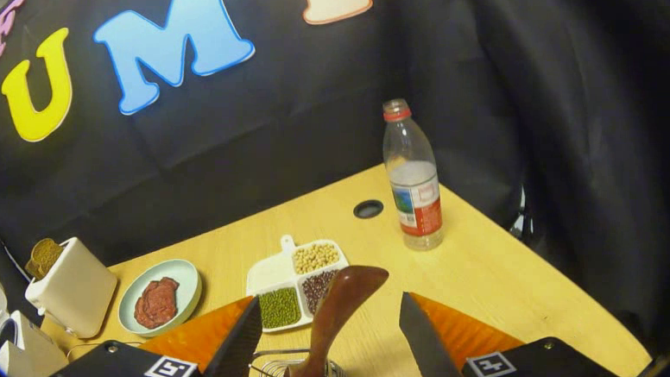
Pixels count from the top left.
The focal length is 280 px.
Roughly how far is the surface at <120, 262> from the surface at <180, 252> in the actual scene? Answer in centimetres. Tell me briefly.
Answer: Looks like 31.0 cm.
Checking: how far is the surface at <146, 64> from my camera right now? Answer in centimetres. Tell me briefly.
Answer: Its depth is about 45.1 cm.
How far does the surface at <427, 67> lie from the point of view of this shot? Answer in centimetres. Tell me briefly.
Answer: Its depth is about 55.3 cm.
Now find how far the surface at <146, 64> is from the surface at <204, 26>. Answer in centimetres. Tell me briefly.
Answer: ~16.2 cm
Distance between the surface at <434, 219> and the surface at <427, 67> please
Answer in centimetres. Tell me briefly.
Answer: roughly 43.8 cm
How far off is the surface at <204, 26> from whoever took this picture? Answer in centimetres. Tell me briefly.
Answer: Close to 45.1 cm.
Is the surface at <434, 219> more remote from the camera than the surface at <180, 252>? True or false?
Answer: false
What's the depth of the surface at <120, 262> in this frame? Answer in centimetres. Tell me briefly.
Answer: Somewhere near 61.1 cm.
